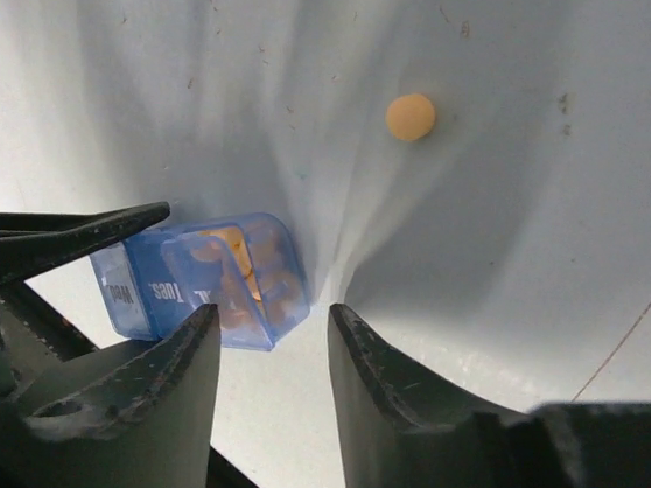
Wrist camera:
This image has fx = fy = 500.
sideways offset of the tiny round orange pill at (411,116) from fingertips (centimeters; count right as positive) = +3.1
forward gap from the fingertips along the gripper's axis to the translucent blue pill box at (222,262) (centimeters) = 1.0
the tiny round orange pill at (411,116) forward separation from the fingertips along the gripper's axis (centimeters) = 1.5
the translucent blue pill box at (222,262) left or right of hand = left
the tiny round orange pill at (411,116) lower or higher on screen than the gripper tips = higher
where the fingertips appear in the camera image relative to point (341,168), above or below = below
